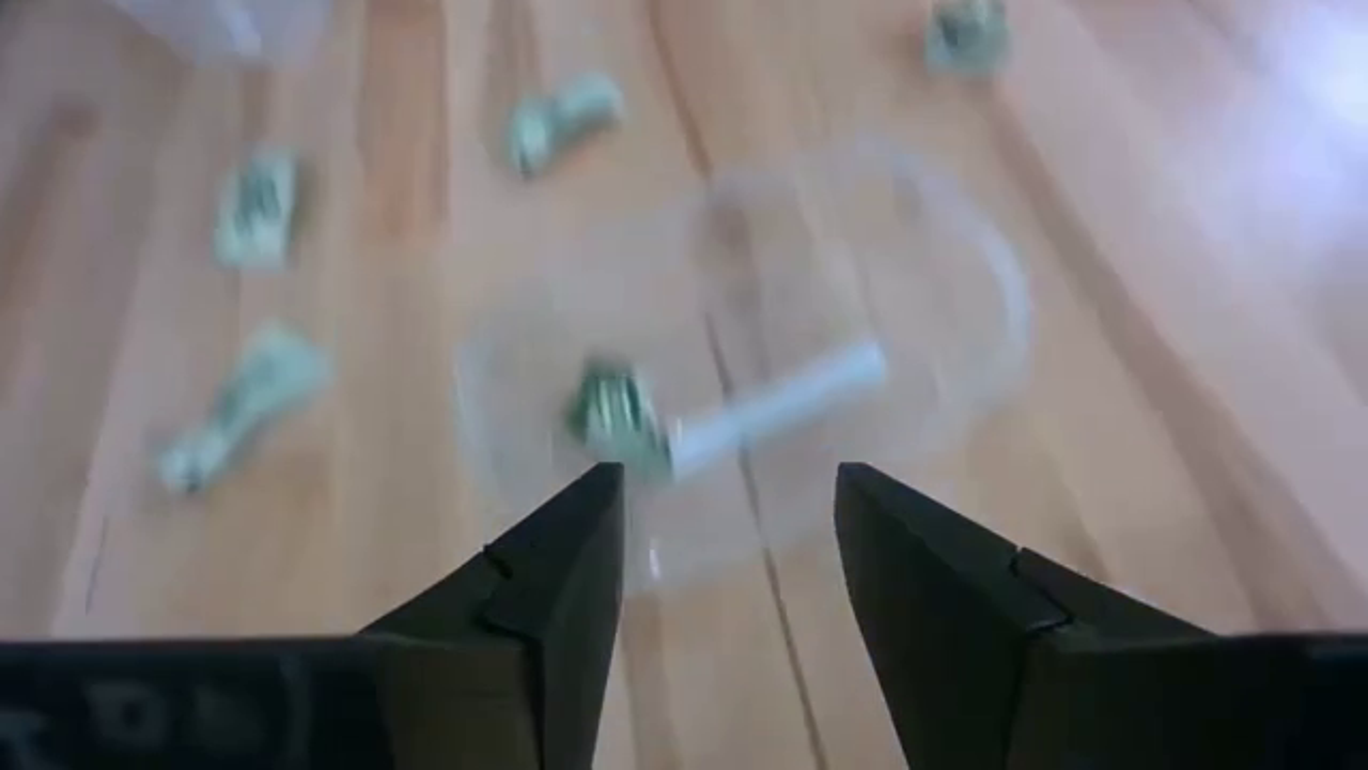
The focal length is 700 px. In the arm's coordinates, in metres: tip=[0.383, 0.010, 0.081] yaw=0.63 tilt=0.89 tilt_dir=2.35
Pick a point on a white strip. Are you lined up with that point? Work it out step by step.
White strip: at (781, 403)
Spot straight below the gripper: (785, 616)
Error right in the image ≈ 0.004 m
Error up in the image ≈ 0.064 m
Image right, in the arm's axes = (cos(yaw), sin(yaw)) = (cos(0.63), sin(0.63)) = (0.808, 0.589)
Image up, in the arm's axes = (-sin(yaw), cos(yaw)) = (-0.589, 0.808)
Move = error right × image right + error up × image up = 0.004 × (0.808, 0.589) + 0.064 × (-0.589, 0.808) = (-0.034, 0.054) m
Target = tip + move = (0.383, 0.010) + (-0.034, 0.054) = (0.349, 0.064) m
Length of the move = √((-0.034)² + 0.054²) = 0.064 m
Lined up (within 0.02 m)? 0.064 ≥ 0.02, so no
